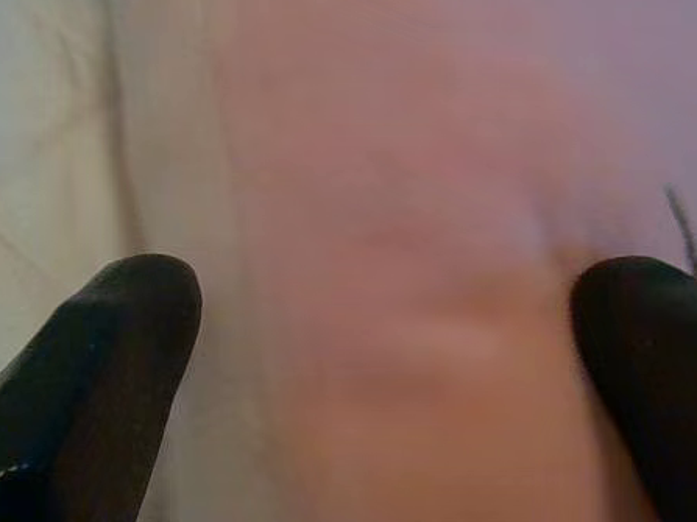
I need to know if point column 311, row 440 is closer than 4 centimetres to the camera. No
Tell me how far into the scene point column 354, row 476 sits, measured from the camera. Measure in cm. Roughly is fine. 9 centimetres
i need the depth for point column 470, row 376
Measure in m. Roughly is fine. 0.09 metres
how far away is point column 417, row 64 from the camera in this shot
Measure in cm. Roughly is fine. 11 centimetres
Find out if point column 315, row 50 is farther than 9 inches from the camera No
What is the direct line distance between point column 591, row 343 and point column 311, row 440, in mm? 45 millimetres
